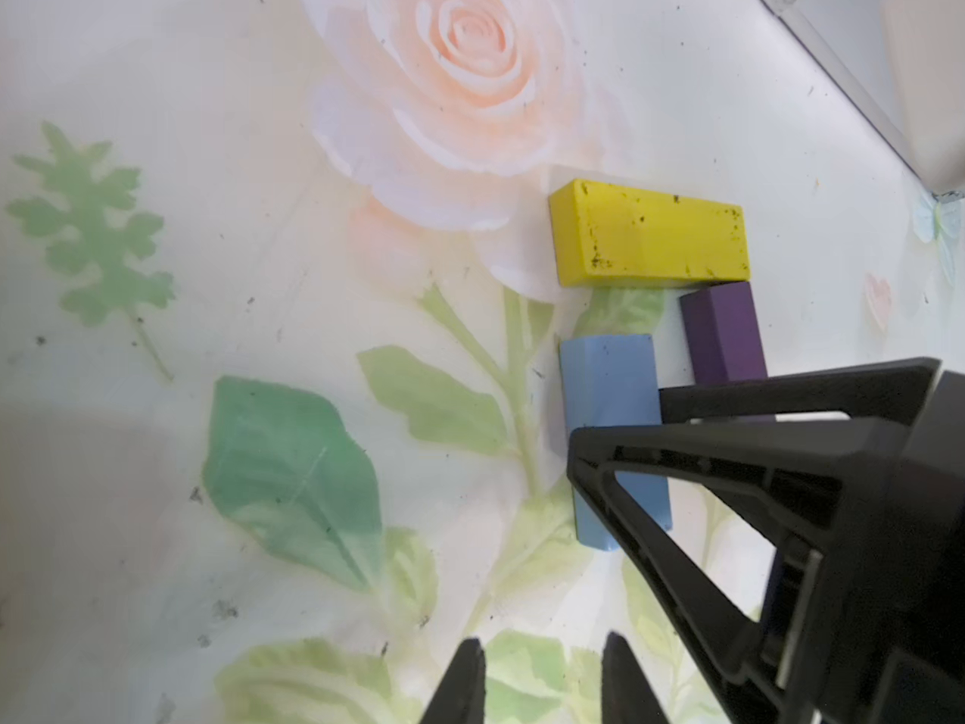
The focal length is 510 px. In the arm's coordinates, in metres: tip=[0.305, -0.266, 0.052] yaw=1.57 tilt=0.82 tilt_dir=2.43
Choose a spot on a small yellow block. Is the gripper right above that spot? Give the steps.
Small yellow block: pixel (636, 238)
Where the gripper would land: (444, 605)
Gap right in the image: about 0.060 m
Gap up in the image: about 0.102 m
Image right, in the arm's axes = (cos(yaw), sin(yaw)) = (cos(1.57), sin(1.57)) = (0.001, 1.000)
Image up, in the arm's axes = (-sin(yaw), cos(yaw)) = (-1.000, 0.001)
Move = gap right * image right + gap up * image up = 0.060 * (0.001, 1.000) + 0.102 * (-1.000, 0.001) = (-0.102, 0.060) m
Goal = tip + move = (0.305, -0.266) + (-0.102, 0.060) = (0.203, -0.206) m
Distance to move = sqrt((-0.102)^2 + 0.060^2) = 0.118 m
Lined up (within 0.02 m)? 0.118 >= 0.02, so no
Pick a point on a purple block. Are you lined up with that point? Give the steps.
Purple block: pixel (723, 330)
Where the gripper would land: (444, 605)
Gap right in the image: about 0.106 m
Gap up in the image: about 0.079 m
Image right, in the arm's axes = (cos(yaw), sin(yaw)) = (cos(1.57), sin(1.57)) = (0.001, 1.000)
Image up, in the arm's axes = (-sin(yaw), cos(yaw)) = (-1.000, 0.001)
Move = gap right * image right + gap up * image up = 0.106 * (0.001, 1.000) + 0.079 * (-1.000, 0.001) = (-0.079, 0.106) m
Goal = tip + move = (0.305, -0.266) + (-0.079, 0.106) = (0.226, -0.160) m
Distance to move = sqrt((-0.079)^2 + 0.106^2) = 0.132 m
Lined up (within 0.02 m)? 0.132 >= 0.02, so no
